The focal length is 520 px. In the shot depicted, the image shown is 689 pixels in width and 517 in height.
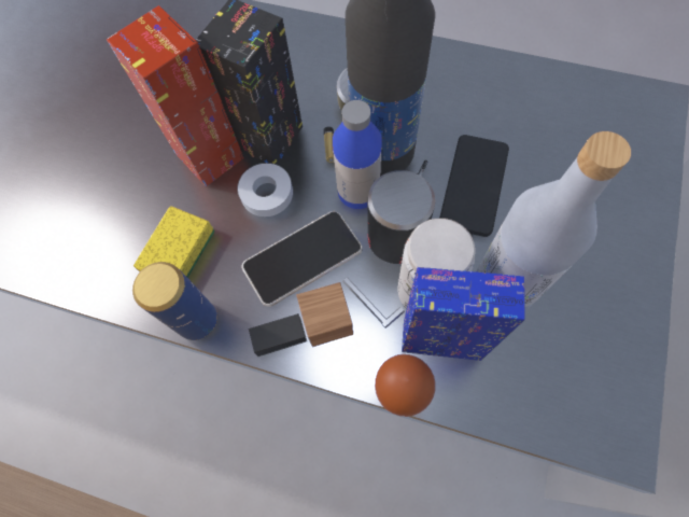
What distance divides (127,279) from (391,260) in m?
0.338

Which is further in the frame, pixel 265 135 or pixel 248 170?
pixel 248 170

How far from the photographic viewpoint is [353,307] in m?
0.642

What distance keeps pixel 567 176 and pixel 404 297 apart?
25.7 cm

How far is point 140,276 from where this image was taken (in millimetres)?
524

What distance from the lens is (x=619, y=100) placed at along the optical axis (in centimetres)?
74.0

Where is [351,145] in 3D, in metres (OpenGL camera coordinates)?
(0.008, 0.123, -0.572)

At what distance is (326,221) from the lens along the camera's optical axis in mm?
678

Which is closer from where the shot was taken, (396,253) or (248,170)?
(396,253)

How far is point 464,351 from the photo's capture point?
0.578 metres

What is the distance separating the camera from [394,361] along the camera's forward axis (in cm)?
56.0

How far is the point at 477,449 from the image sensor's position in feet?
3.899

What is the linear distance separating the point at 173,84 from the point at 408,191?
0.898 feet

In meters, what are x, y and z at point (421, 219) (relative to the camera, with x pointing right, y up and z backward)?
(0.083, 0.042, -0.562)

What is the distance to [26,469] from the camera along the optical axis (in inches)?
47.60

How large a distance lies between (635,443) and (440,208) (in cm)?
34.8

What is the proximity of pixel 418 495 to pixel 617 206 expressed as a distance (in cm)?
78.5

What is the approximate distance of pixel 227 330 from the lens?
2.092 ft

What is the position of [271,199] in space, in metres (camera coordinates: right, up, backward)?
(-0.095, 0.077, -0.681)

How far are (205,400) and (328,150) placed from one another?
793 mm
